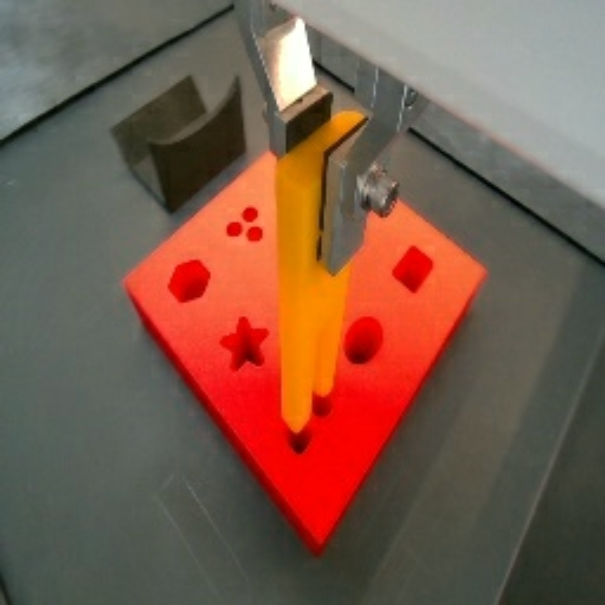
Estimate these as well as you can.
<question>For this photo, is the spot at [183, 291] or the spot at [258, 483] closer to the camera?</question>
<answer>The spot at [258, 483]</answer>
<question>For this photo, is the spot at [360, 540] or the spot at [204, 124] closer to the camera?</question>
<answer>The spot at [360, 540]</answer>
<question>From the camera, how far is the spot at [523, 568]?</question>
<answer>About 26.2 cm</answer>
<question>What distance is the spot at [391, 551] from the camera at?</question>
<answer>About 27.5 cm</answer>
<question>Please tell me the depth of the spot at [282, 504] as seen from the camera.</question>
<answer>About 26.1 cm</answer>
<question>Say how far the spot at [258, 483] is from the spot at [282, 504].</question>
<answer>About 4.0 cm</answer>
